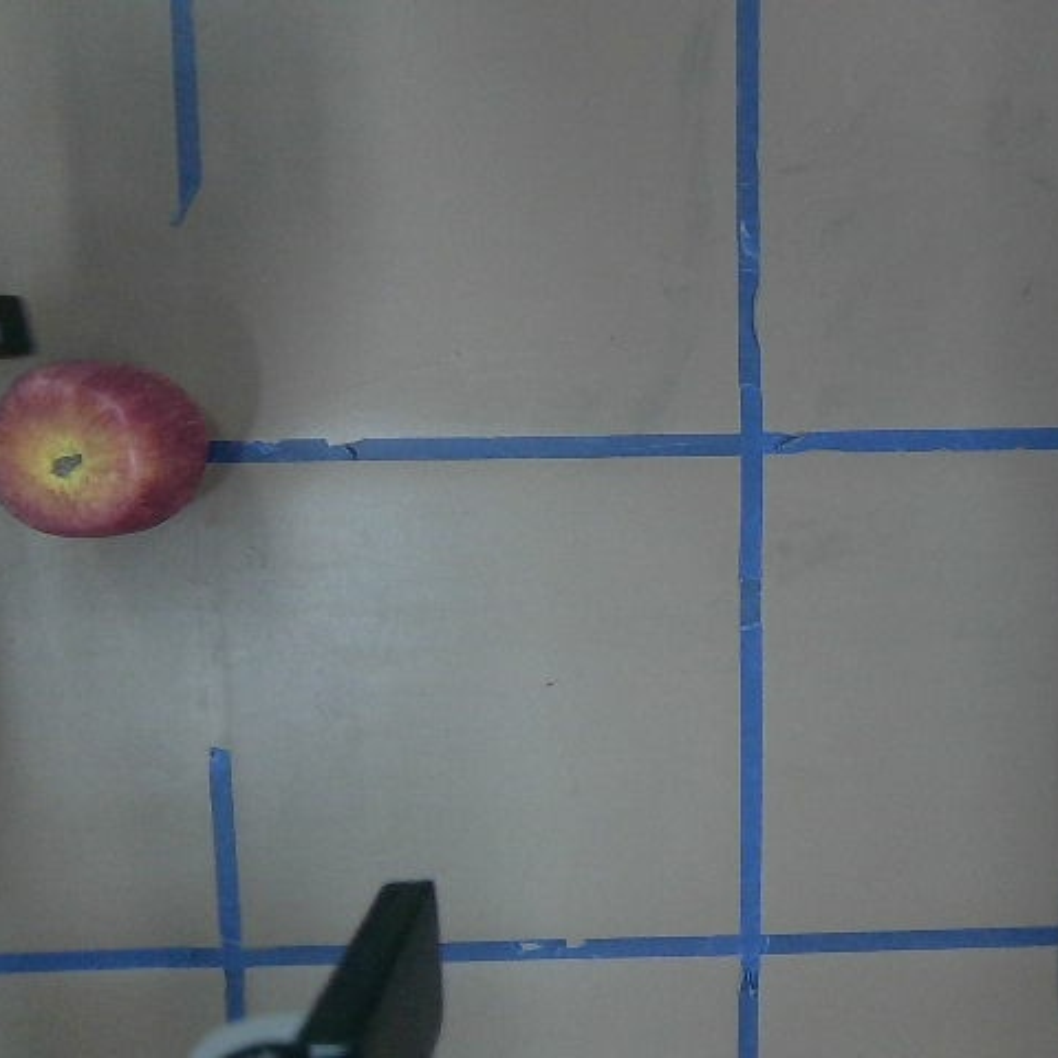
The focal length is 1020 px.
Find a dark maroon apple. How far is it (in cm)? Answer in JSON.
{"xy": [93, 446], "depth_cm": 39.5}
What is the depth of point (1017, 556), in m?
0.471
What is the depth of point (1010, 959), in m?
0.496
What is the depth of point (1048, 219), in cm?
45.2
